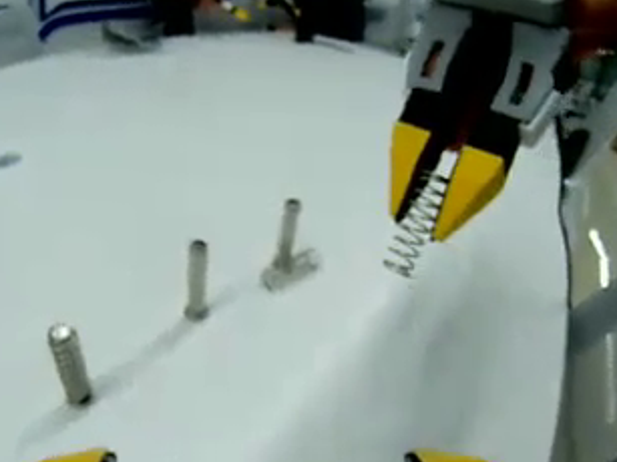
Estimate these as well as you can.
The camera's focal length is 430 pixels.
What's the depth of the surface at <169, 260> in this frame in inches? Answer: 12.7 inches
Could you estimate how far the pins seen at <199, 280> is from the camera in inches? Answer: 10.2 inches
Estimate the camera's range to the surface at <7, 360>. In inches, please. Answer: 8.2 inches
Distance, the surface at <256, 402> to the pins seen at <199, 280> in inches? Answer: 3.3 inches
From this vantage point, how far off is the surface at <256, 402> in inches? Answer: 9.1 inches
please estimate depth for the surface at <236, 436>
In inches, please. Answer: 8.2 inches
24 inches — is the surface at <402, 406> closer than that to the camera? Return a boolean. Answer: true
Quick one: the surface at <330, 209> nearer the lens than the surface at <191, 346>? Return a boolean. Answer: false
